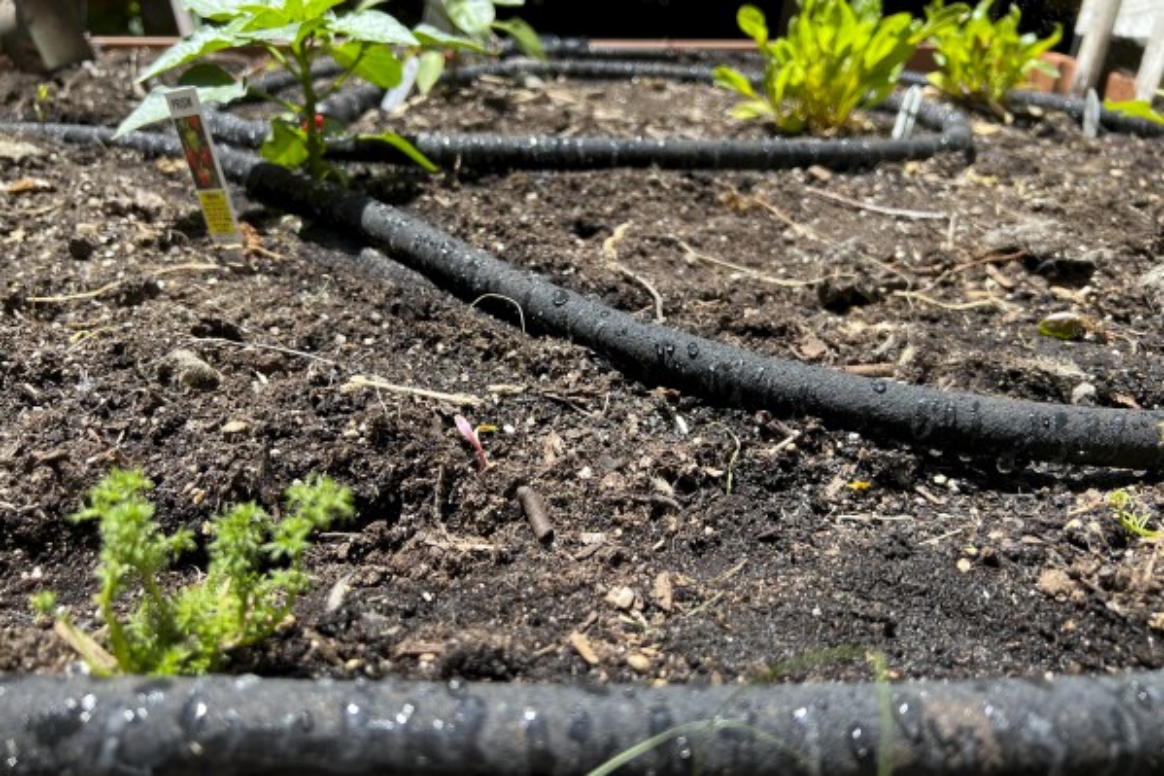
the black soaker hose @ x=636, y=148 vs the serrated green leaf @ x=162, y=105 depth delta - 0.108 metres
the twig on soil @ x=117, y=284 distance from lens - 0.548 metres
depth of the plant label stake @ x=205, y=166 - 0.563 metres
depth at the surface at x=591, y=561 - 0.451 metres
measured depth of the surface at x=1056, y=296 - 0.599 metres
